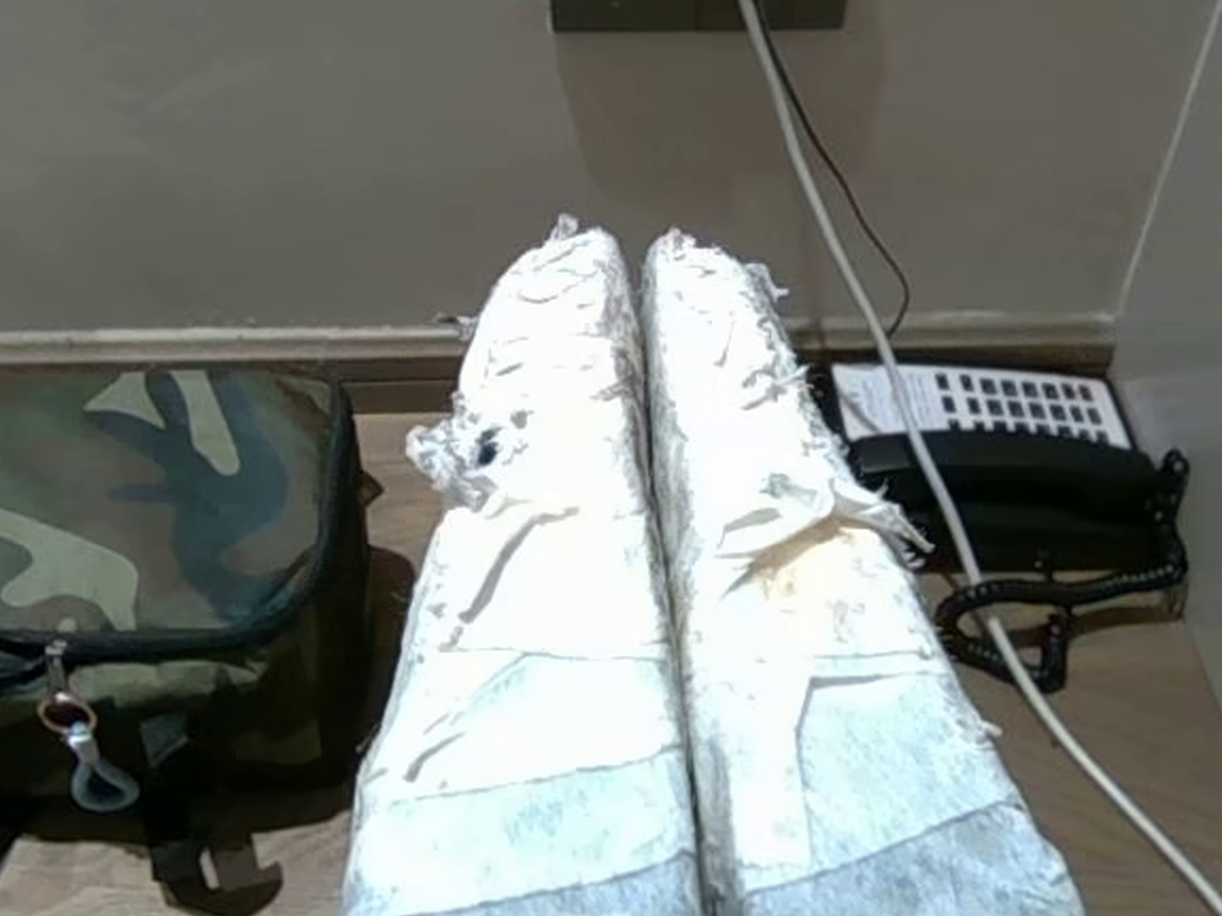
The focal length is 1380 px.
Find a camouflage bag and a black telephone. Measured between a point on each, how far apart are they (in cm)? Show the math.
Camouflage bag: at (49, 604), depth ≈ 72.3 cm
Black telephone: at (1061, 492), depth ≈ 88.3 cm
Difference in the image plane ≈ 59.9 cm
Depth difference = 88.3 − 72.3 = 16.0 cm
Total distance = √(difference in the image plane² + depth difference²) = √(59.9² + 16.0²) = 62.0 cm
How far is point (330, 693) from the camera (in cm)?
77.8
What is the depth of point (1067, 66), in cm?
84.7
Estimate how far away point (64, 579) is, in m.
0.732
